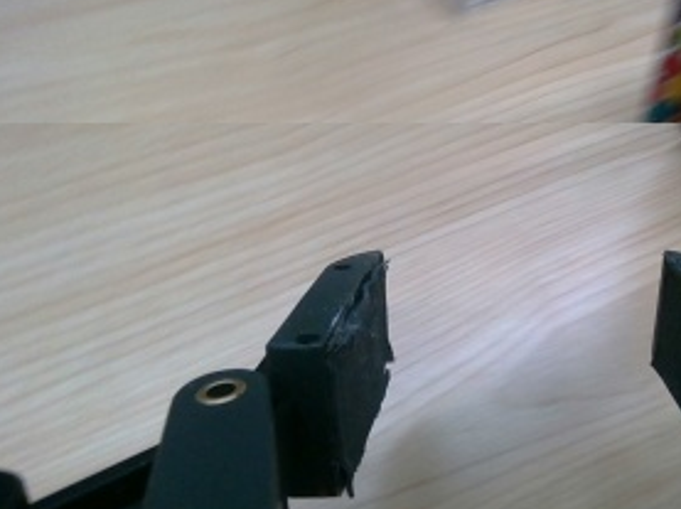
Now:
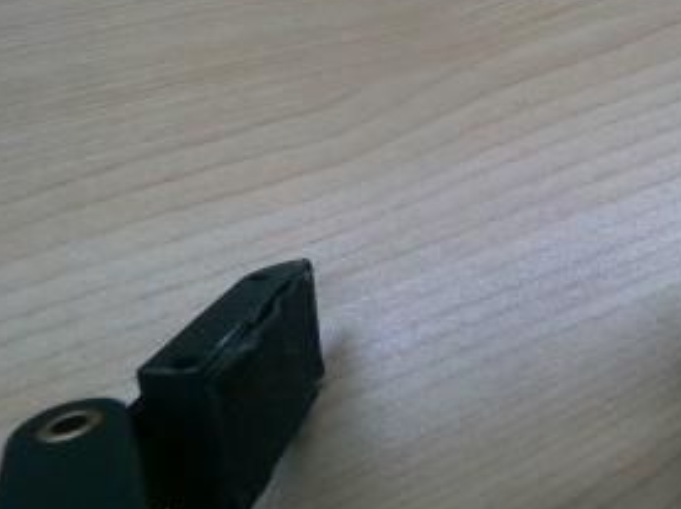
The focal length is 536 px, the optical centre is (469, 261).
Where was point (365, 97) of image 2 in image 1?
[305, 110]
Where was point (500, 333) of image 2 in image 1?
[400, 242]
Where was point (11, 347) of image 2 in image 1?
[46, 278]
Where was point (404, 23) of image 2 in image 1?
[334, 64]
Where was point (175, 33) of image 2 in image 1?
[163, 80]
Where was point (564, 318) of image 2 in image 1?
[445, 230]
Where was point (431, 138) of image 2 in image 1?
[353, 132]
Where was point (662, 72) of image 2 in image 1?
[518, 82]
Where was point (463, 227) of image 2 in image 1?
[375, 183]
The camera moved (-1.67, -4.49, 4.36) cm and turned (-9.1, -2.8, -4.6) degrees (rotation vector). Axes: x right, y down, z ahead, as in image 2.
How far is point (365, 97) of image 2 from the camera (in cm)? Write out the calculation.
Match in image 1: (305, 110)
Lens distortion: small
With the camera's turn undone = (305, 110) rotated by (9.1, 2.8, 4.6) degrees = (341, 3)
Parallax in y = 3 − 97 = -94 px
Pixels from centre = 3 − 261 = -258 px
Depth = (focal length × move down − pixels from centre × move ahead) / parallax = (536 × (-4.49) − (-258) × 4.36) / (-94) = (-2406.64 − (-1124.88)) / (-94) = -1281.76 / (-94) = 13.6 cm
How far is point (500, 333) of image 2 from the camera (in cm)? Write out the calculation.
Match in image 1: (400, 242)
Lens distortion: small
With the camera's turn undone = (400, 242) rotated by (9.1, 2.8, 4.6) degrees = (431, 151)
Parallax in y = 151 − 333 = -182 px
Pixels from centre = 151 − 261 = -110 px
Depth = (focal length × move down − pixels from centre × move ahead) / parallax = (536 × (-4.49) − (-110) × 4.36) / (-182) = (-2406.64 − (-479.6)) / (-182) = -1927.04 / (-182) = 10.6 cm
